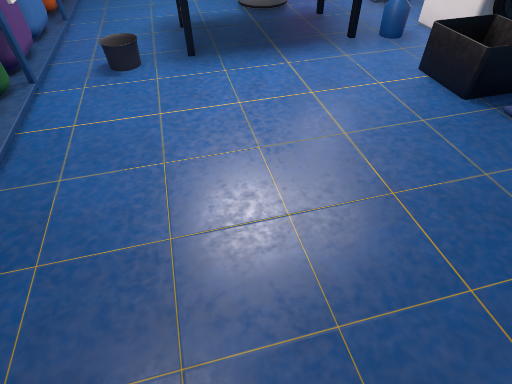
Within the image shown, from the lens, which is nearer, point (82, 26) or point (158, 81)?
point (158, 81)

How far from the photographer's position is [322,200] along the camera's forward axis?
1.596 m

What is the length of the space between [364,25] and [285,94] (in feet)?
5.738

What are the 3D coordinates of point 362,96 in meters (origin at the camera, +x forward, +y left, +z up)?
(2.334, -0.766, 0.687)

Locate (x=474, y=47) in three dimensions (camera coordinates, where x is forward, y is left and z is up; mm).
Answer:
(2113, -1423, 941)

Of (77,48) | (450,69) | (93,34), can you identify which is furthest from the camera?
(93,34)

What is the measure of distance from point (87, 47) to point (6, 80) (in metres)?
1.115

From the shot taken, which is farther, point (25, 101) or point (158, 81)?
point (158, 81)

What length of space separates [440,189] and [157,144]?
5.182 ft

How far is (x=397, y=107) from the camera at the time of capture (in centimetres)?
221.7

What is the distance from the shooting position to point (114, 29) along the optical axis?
11.323ft

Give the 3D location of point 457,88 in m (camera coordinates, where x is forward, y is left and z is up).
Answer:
(2.302, -1.429, 0.734)

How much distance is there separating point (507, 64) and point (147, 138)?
2.389m

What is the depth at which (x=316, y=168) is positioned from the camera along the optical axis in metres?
1.770

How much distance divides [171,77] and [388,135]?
1710 mm

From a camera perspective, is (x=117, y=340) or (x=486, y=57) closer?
(x=117, y=340)

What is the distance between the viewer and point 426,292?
4.062ft

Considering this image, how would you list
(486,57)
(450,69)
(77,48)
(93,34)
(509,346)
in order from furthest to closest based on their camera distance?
1. (93,34)
2. (77,48)
3. (450,69)
4. (486,57)
5. (509,346)

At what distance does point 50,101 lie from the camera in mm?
2350

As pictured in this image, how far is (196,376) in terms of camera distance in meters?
1.042

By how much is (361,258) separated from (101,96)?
83.86 inches

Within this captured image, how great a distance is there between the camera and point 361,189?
1647 mm

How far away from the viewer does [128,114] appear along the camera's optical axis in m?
2.204
